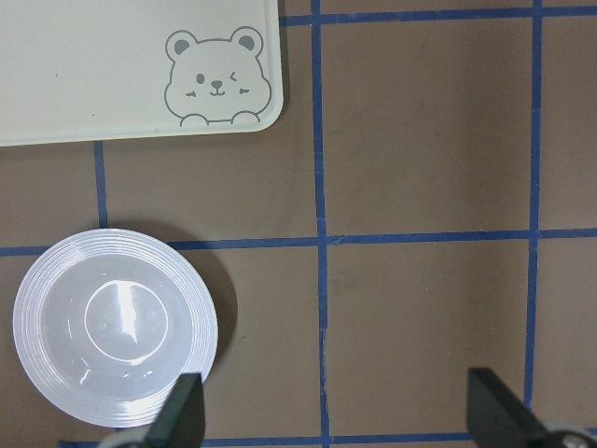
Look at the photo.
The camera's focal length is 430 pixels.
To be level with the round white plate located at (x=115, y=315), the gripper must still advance 32.9 cm.
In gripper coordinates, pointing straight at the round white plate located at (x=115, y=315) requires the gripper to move down.
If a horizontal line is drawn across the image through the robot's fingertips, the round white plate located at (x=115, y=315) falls above it.
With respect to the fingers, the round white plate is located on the left.
